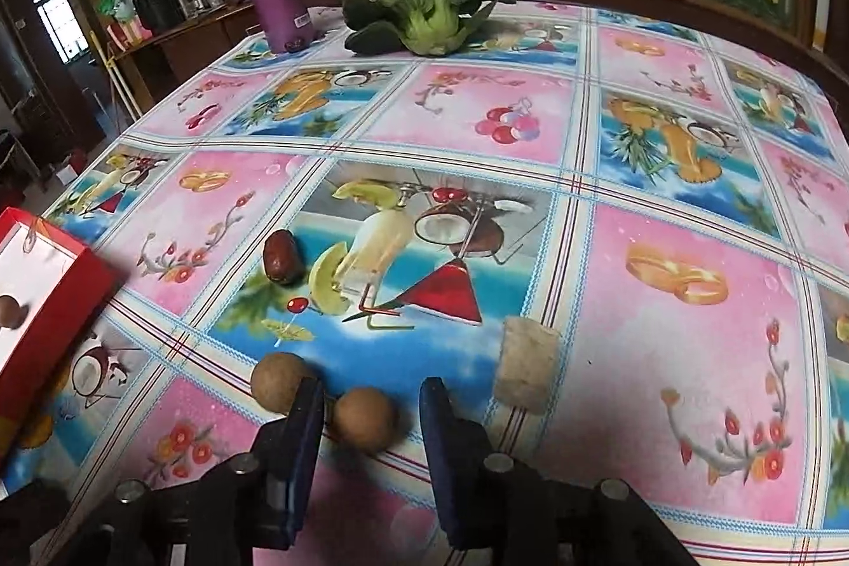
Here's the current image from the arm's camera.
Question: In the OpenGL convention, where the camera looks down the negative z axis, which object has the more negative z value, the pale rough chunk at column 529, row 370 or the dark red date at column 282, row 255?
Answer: the dark red date

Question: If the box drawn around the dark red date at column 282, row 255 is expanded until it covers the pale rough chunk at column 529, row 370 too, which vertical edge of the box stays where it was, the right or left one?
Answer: left

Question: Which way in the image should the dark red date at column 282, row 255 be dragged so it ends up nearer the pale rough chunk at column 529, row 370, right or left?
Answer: right

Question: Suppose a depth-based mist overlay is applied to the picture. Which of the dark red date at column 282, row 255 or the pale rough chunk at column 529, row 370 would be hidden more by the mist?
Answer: the dark red date

